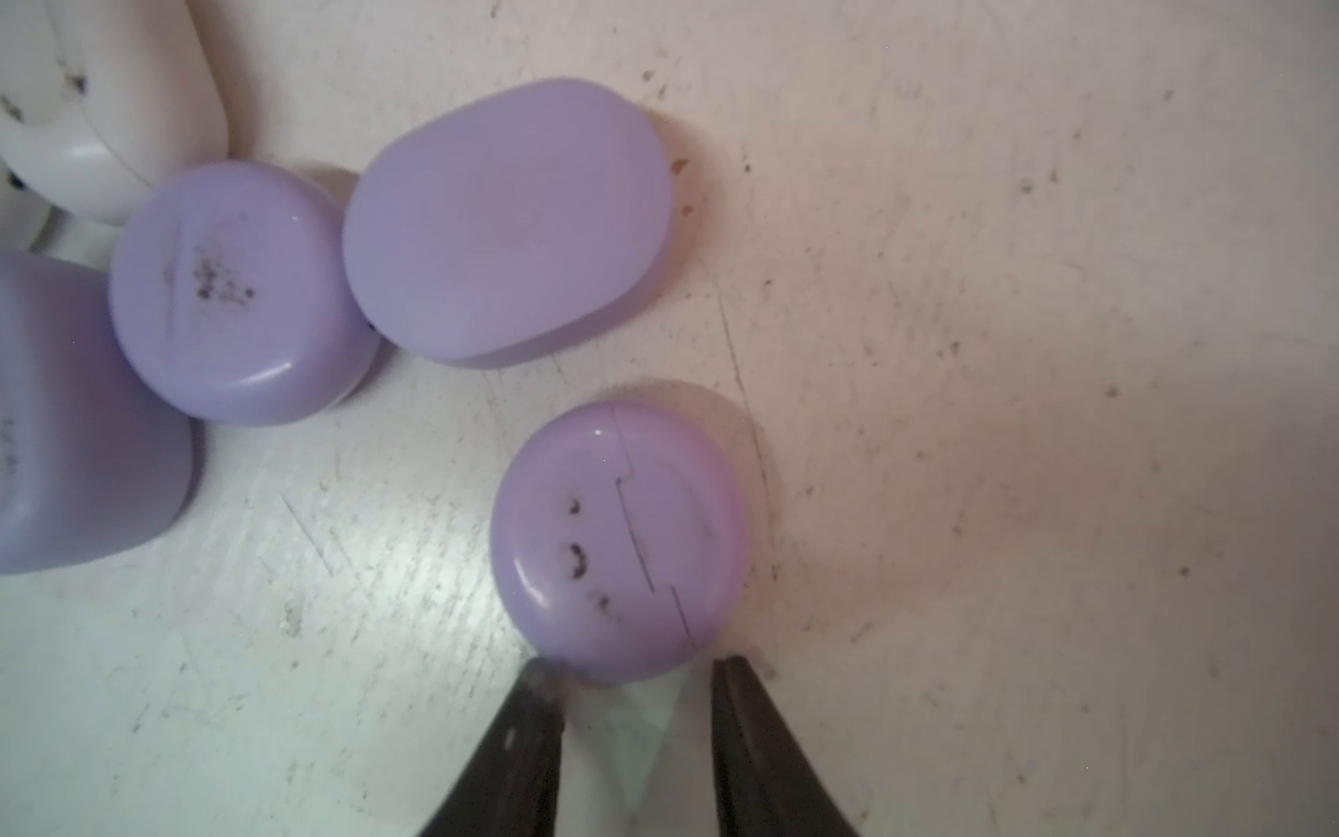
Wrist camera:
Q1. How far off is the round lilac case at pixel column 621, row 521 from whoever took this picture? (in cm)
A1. The z-distance from the camera to the round lilac case at pixel column 621, row 521 is 8.5 cm.

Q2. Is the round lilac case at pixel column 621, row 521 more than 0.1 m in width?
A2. no

